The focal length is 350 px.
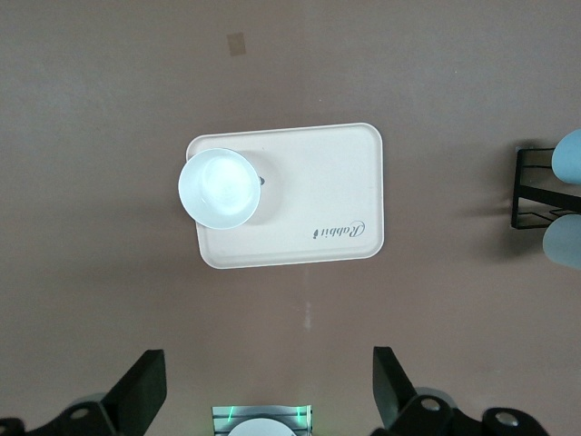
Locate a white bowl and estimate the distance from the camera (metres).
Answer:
[218, 189], 0.553 metres

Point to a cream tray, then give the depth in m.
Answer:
(309, 191), 0.571 m

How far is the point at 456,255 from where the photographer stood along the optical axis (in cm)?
60.1

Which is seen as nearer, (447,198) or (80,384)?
(447,198)

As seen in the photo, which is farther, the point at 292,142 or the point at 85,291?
the point at 85,291

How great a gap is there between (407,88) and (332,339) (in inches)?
17.37

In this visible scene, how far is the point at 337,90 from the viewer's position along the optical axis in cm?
53.5

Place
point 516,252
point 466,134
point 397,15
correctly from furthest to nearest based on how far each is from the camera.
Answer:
point 516,252, point 466,134, point 397,15

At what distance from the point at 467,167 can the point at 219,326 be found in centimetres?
50.2

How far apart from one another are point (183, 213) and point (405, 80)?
0.408 meters

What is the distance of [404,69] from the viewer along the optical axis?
52.8 cm

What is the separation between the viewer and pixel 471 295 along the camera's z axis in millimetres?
619

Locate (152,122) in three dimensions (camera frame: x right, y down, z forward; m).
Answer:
(-0.218, -0.155, 0.545)

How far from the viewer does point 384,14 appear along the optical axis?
0.510 m

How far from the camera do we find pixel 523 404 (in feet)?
2.210

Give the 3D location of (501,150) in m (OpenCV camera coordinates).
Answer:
(0.333, -0.114, 0.558)

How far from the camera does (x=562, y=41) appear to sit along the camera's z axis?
0.520 meters

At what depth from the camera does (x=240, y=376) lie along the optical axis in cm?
65.6

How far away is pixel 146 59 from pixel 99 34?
0.245 ft
